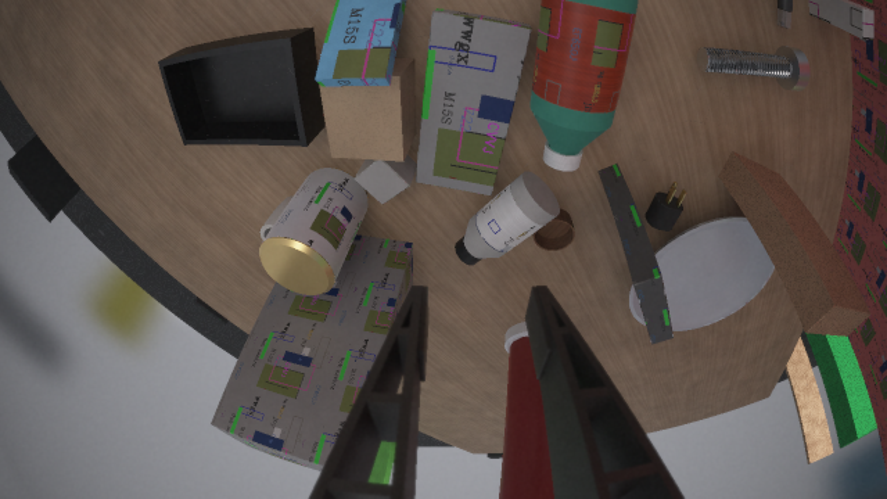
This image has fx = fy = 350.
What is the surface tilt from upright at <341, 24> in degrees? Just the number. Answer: 45
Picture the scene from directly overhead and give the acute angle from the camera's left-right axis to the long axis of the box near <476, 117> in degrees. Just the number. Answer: 83
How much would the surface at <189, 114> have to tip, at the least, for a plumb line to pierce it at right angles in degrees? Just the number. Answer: 90
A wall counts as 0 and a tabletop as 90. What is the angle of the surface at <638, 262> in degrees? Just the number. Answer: 0
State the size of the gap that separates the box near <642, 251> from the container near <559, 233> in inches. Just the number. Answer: 1.7
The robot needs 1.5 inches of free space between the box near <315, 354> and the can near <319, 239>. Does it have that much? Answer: no
